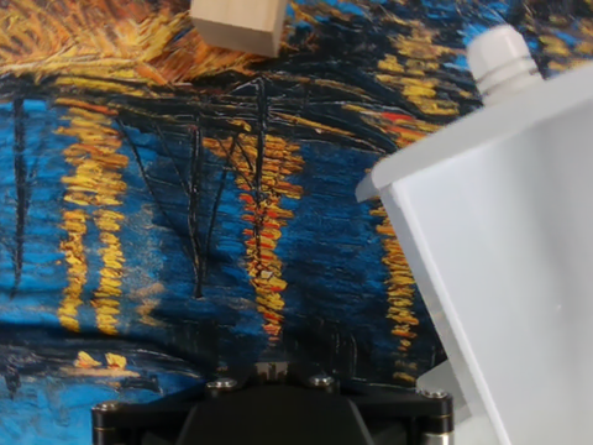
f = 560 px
What's the camera's distance to the spot at pixel (239, 147)? A rough figure will do. Spell it out. four hundred fifty-six millimetres
How far away from the viewer does the spot at pixel (340, 134) sit? A rough figure will do. Spell it out. four hundred fifty-five millimetres
Could you estimate how far the spot at pixel (349, 225) is from the camera? A rough figure will do. Spell it out. four hundred fifty-five millimetres
Can you tell if the spot at pixel (38, 300) is closer to the camera than the spot at pixel (565, 393)? no
How far are the spot at pixel (38, 300) and the spot at pixel (340, 134) from each other? A rough figure will do. Spell it out. two hundred eighty-two millimetres
What distance is the spot at pixel (12, 317) from the camera at? A rough figure will do. Spell it out. four hundred fifty millimetres
